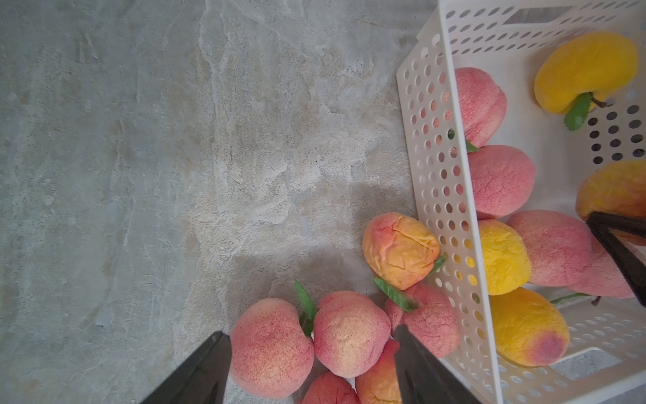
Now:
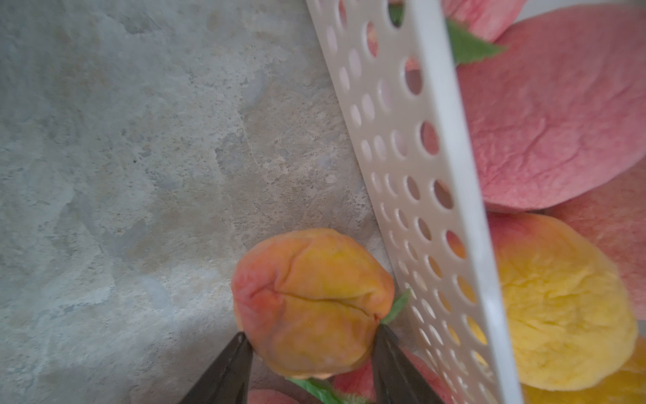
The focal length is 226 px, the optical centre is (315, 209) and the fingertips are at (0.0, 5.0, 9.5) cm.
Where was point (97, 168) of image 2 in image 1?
[300, 160]
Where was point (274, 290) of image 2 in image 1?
[392, 229]
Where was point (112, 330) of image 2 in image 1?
[277, 240]
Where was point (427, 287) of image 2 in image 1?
[447, 236]
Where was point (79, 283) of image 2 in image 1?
[272, 211]
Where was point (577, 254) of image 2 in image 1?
[506, 228]
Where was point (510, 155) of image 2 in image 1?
[480, 188]
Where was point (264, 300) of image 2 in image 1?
[388, 231]
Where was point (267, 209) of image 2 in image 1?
[366, 199]
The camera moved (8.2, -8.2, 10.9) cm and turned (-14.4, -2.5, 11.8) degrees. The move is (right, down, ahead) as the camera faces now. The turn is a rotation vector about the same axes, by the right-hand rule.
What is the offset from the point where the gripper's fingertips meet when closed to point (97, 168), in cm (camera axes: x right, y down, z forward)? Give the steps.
In image 1: (300, 160)
Lens distortion: small
With the camera's turn undone = (300, 160) rotated by (14.4, 2.5, -11.8) degrees = (292, 100)
Shift in x = 292 - 97 = 195 px
Pixels from centre = 292 - 315 = -23 px
Depth = (focal length * move right - pixels from centre * move ahead) / shift = (226 * 8.2 - (-23) * 10.9) / 195 = (1853.2 - (-250.7)) / 195 = 2103.9 / 195 = 10.8 cm
Right of the camera = (x - centre x) * depth / focal length = (97 - 315) * 10.8 / 226 = -10.4 cm
Down from the camera = (y - centre y) * depth / focal length = (168 - 209) * 10.8 / 226 = -2.0 cm
Offset = (right, down, depth) - fingertips = (-10.4, -2.0, 10.8) - (0.0, 5.0, 9.5) = (-10.4, -7.0, 1.3) cm
Between the fingers? no
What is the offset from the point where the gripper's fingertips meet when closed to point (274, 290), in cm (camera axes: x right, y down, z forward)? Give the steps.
In image 1: (392, 229)
Lens distortion: small
With the camera's turn undone = (392, 229) rotated by (14.4, 2.5, -11.8) degrees = (401, 154)
Shift in y = 154 - 290 = -136 px
Pixels from centre = 154 - 209 = -55 px
Depth = (focal length * move down - pixels from centre * move ahead) / shift = (226 * (-8.2) - (-55) * 10.9) / (-136) = (-1853.2 - (-599.5)) / (-136) = -1253.7 / (-136) = 9.2 cm
Right of the camera ≈ -1.7 cm
Down from the camera ≈ 3.1 cm
Offset = (right, down, depth) - fingertips = (-1.7, 3.1, 9.2) - (0.0, 5.0, 9.5) = (-1.7, -1.9, -0.3) cm
Between the fingers? no
